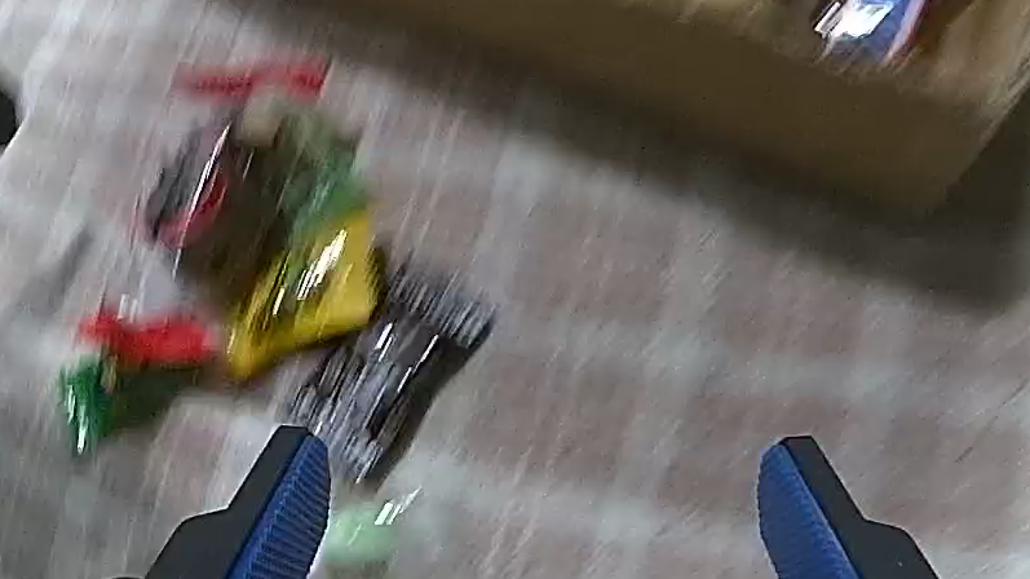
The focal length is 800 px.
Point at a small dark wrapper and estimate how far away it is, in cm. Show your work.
Location: (363, 401)
Endpoints: (346, 339), (429, 402)
Size in pixels = √((429 - 346)² + (402 - 339)²) = 104 px
Actual size ≈ 2.5 cm
Depth = focal length × actual size / size in pixels = 800 × 2.5 / 104 = 19.2 cm
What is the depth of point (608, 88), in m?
0.19
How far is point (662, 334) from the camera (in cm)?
18.1
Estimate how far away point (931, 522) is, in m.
0.15
